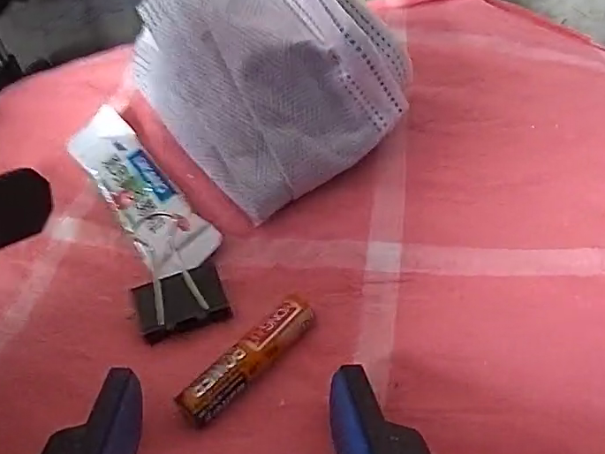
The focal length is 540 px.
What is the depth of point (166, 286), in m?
0.149
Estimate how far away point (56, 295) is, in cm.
15.9
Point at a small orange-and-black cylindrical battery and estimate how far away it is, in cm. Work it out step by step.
Location: (246, 360)
Edges: (185, 415), (309, 305)
Size in the image = sqrt((309 - 185)^2 + (415 - 305)^2) = 166 px
Physical size: about 3.9 cm
Depth = focal length * physical size / size in the image = 540 * 3.9 / 166 = 12.7 cm
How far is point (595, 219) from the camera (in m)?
0.122
